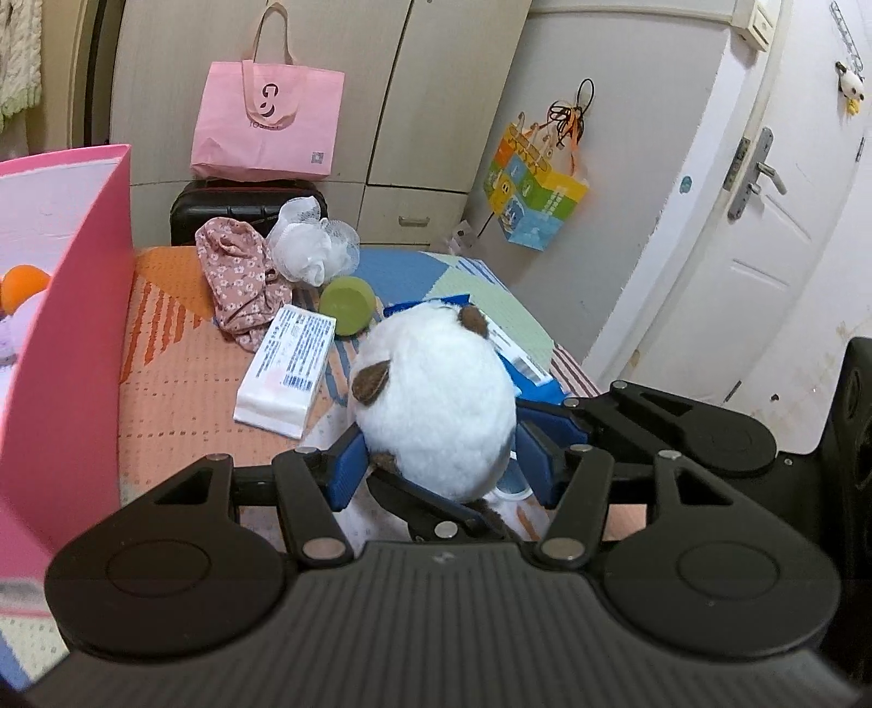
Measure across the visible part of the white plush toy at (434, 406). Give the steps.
True span ≈ 6.0 cm
Edge pixels: (365, 437), (509, 374)
Apparent span = √((509 − 365)² + (437 − 374)²) = 157 px
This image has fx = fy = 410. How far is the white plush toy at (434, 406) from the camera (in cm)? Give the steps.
Depth = focal length × true span ÷ apparent span = 410 × 6.0 ÷ 157 = 15.7 cm
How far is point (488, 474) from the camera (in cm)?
14.8
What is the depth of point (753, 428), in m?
0.125
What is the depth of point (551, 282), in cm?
93.2
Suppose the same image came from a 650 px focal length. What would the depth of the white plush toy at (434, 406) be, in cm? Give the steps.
Depth = focal length × true span ÷ apparent span = 650 × 6.0 ÷ 157 = 24.8 cm
